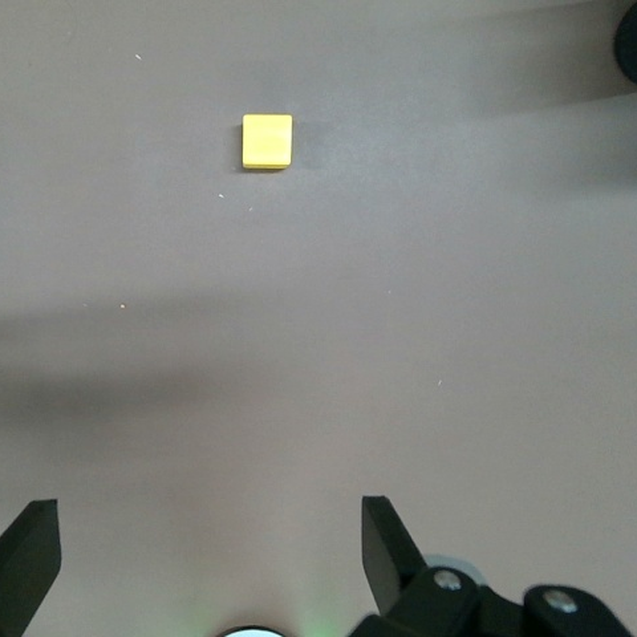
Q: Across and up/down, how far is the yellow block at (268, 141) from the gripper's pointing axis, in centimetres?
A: The gripper should go 3.9 centimetres right and 20.0 centimetres up.
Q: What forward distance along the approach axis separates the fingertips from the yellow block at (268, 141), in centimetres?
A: 38.7 centimetres from the fingertips.
